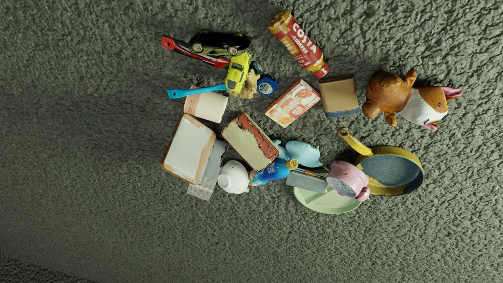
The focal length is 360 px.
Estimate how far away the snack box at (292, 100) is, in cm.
97.6
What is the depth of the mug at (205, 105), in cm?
102.9
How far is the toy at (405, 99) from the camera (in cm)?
83.3
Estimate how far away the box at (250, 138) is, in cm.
105.6
